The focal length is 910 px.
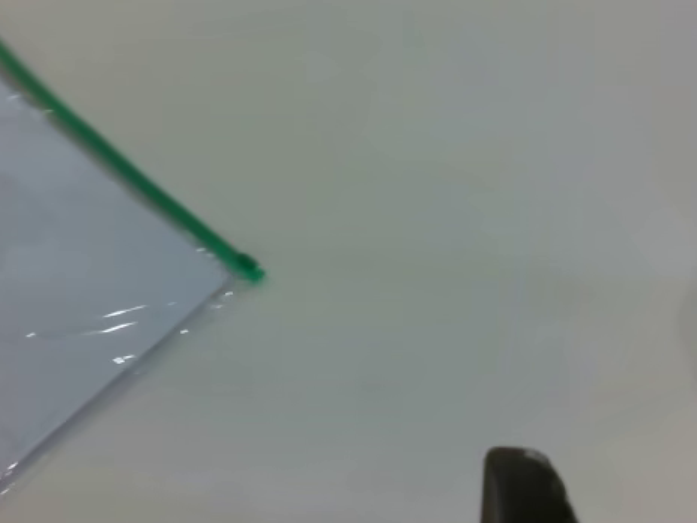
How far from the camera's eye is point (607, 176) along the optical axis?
594 millimetres

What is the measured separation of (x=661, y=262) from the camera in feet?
1.843

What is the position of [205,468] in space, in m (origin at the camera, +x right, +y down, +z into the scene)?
(-0.075, 0.108, 0.473)

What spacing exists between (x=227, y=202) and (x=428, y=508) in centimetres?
21.9

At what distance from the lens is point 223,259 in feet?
1.768

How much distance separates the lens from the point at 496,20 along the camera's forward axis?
660 millimetres

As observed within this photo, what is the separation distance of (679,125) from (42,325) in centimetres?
42.5

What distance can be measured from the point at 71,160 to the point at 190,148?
7.4 centimetres

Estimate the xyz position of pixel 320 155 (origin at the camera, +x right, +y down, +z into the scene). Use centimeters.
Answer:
(-1.8, -6.8, 58.5)

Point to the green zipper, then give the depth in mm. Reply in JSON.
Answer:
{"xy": [89, 134], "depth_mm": 578}

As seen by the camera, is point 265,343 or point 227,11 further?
point 227,11

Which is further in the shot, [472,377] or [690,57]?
[690,57]

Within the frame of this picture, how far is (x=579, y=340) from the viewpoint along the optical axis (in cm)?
53.0

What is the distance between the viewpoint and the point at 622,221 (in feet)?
1.890

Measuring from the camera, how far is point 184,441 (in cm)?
48.0

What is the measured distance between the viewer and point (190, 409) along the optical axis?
0.489 m

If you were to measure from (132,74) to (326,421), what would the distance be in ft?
0.905
